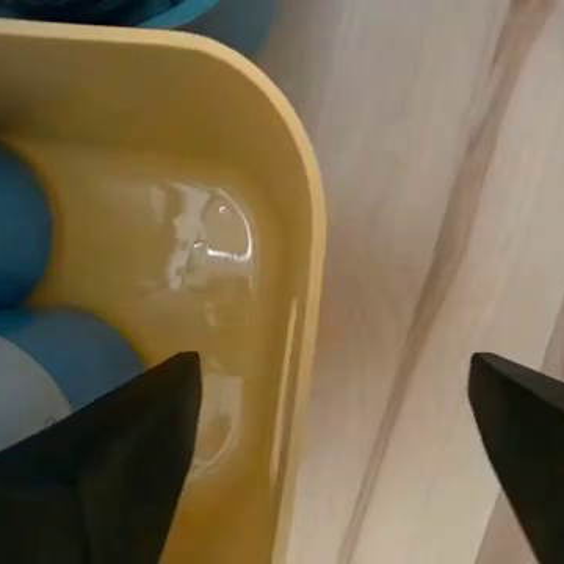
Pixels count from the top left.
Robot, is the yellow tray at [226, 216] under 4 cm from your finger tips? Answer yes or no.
no
